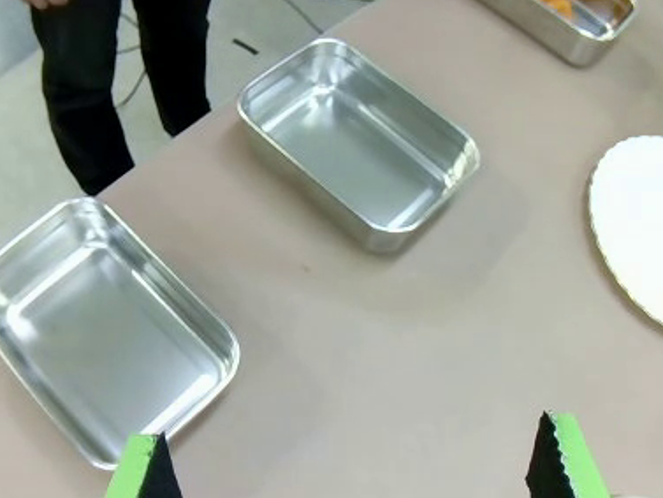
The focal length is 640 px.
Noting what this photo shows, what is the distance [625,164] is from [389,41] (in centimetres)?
26.8

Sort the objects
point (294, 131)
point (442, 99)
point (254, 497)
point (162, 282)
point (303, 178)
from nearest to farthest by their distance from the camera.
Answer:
point (254, 497) → point (162, 282) → point (303, 178) → point (294, 131) → point (442, 99)

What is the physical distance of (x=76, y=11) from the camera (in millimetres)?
909

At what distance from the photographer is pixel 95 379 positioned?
436 millimetres

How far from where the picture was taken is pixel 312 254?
0.508 metres

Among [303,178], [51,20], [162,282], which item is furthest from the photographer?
[51,20]

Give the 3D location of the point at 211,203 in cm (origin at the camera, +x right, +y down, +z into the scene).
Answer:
(-9.8, -3.8, 51.8)

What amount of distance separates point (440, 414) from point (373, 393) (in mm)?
53

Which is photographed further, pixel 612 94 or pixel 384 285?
pixel 612 94

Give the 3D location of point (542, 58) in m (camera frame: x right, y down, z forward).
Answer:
(0.231, -0.208, 0.653)

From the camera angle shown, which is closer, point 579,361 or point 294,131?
point 579,361

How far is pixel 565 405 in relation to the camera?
473 mm

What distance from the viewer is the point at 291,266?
50.0 centimetres

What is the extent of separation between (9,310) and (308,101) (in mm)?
311

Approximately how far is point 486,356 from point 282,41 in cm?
152.4

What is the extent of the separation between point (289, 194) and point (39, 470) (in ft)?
0.964

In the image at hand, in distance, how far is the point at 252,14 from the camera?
1857 mm

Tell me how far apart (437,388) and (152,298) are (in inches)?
8.87

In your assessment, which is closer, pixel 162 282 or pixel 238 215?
pixel 162 282

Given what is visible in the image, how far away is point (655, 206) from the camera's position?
56.7 cm

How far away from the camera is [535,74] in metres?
0.640

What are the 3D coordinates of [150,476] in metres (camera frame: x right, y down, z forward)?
(-0.036, 0.045, 0.119)

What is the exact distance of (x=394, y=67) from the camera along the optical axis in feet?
2.022
